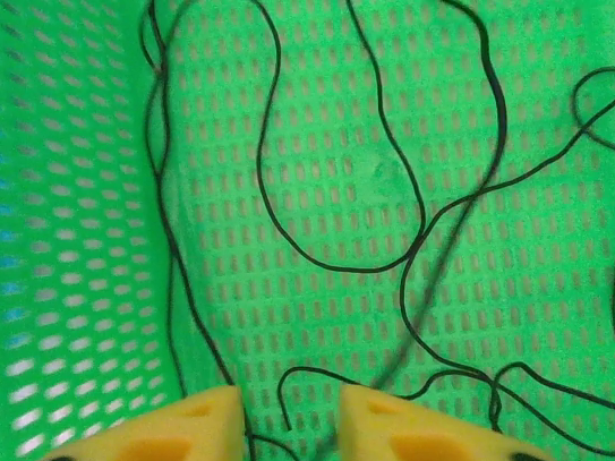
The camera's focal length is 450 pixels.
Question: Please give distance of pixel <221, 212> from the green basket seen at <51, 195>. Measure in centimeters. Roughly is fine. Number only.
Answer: 7

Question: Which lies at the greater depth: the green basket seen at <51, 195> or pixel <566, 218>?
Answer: pixel <566, 218>

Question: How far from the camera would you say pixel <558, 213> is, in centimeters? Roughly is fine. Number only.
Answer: 18

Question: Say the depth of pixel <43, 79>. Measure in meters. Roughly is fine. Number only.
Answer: 0.14

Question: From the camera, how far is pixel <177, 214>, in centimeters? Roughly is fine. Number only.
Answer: 19

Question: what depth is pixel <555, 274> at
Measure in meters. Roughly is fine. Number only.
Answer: 0.18

